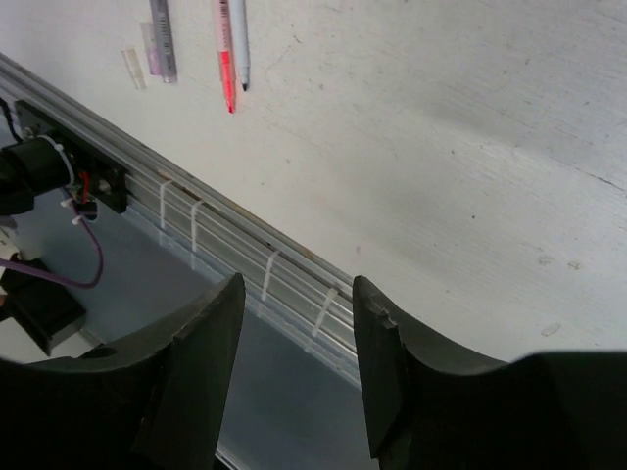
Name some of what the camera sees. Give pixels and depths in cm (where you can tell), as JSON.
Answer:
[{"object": "pale pen", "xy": [240, 44], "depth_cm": 26.6}, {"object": "small clear pen cap", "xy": [132, 69]}, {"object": "aluminium rail", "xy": [246, 246], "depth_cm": 38.4}, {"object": "purple pen", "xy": [162, 40], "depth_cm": 30.0}, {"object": "red pen", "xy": [226, 59], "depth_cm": 27.8}]

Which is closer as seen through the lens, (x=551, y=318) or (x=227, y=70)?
(x=551, y=318)

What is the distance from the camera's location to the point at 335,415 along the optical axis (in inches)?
17.46

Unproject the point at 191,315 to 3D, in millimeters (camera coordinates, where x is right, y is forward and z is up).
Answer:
(-32, 100, -20)

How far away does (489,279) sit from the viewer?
25.6 centimetres

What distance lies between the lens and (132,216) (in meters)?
0.47

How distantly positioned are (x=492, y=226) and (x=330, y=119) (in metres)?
0.13

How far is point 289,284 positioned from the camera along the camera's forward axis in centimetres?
37.7

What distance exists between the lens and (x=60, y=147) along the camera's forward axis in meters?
0.45

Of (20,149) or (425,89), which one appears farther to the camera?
(20,149)

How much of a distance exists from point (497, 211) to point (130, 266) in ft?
1.62

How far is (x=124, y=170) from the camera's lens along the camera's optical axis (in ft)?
1.44

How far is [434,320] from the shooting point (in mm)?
298

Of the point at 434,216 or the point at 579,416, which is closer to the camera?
the point at 579,416

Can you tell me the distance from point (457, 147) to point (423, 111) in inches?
1.15

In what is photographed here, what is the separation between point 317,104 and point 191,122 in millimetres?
135

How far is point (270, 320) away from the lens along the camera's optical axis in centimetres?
42.0

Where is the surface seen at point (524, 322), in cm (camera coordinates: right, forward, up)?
(14.2, 25.6, -5.5)
